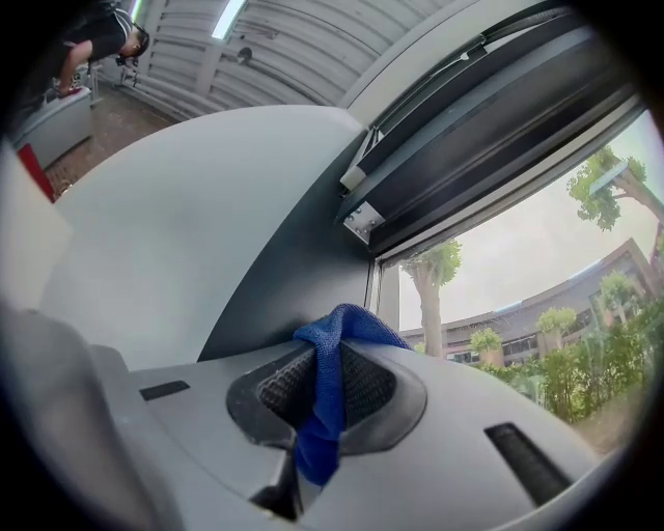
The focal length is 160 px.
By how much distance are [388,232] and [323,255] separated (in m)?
0.092

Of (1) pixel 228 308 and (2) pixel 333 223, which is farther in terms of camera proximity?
(2) pixel 333 223

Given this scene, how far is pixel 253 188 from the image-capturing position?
18.9 centimetres

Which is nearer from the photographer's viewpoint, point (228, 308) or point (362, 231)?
point (228, 308)

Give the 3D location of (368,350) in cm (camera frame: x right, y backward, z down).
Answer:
(2.1, -8.2, 5.1)

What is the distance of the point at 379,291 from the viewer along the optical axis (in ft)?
0.591

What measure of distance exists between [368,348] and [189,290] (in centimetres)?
14.6

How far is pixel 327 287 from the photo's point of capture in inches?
5.38

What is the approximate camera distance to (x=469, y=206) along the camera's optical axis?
0.115 m

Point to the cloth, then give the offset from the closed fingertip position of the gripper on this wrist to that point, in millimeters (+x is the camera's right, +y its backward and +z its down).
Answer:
(331, 358), offset (6, 17, 8)

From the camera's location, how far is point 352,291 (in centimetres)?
15.4

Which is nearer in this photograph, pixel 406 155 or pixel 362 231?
pixel 406 155

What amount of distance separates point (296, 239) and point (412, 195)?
0.141 meters

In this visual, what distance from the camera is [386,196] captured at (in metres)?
0.173

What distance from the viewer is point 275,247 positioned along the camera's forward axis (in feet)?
0.391

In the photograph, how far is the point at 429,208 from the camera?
5.77 inches

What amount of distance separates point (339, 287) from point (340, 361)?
0.068 metres

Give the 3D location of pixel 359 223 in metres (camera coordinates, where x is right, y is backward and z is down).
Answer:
(0.036, -0.201, -0.051)
